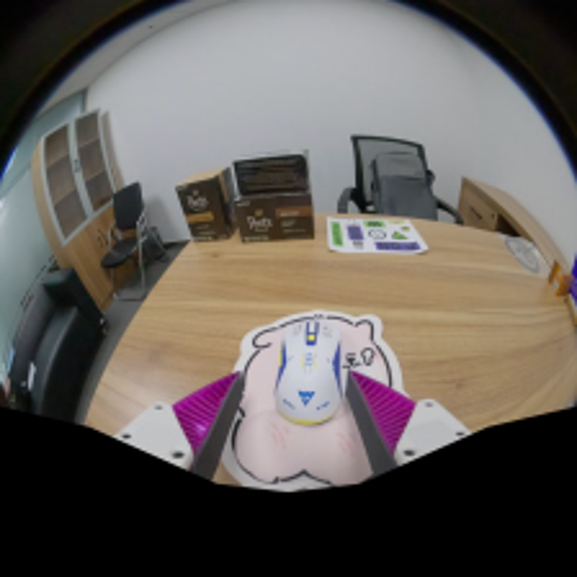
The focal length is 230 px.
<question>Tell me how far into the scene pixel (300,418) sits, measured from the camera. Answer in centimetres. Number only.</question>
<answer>18.1</answer>
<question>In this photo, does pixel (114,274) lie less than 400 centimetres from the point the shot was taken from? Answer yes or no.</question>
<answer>Yes.</answer>
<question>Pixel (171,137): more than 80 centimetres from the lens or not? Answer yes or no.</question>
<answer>Yes.</answer>
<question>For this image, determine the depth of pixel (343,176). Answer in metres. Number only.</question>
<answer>1.414</answer>
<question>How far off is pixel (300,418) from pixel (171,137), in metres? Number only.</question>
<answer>1.987</answer>
